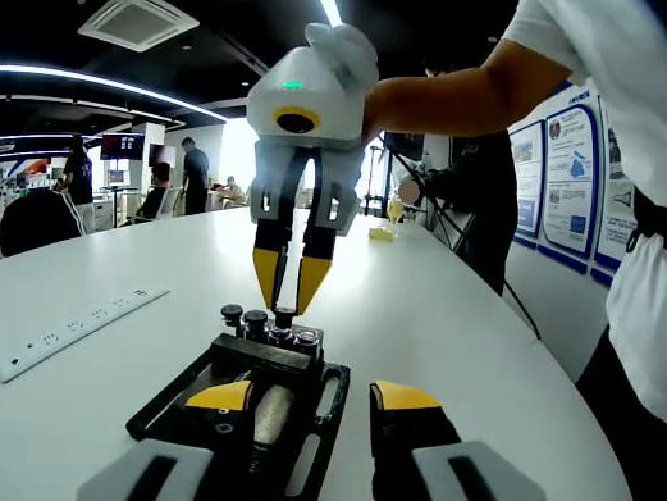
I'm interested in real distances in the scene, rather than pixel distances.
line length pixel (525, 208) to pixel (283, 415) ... 2.65 meters
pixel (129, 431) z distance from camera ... 0.11 meters
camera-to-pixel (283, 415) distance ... 0.15 meters
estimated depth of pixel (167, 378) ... 0.18 meters
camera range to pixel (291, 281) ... 0.47 meters
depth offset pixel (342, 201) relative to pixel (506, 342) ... -0.11 meters
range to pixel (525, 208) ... 2.01 meters
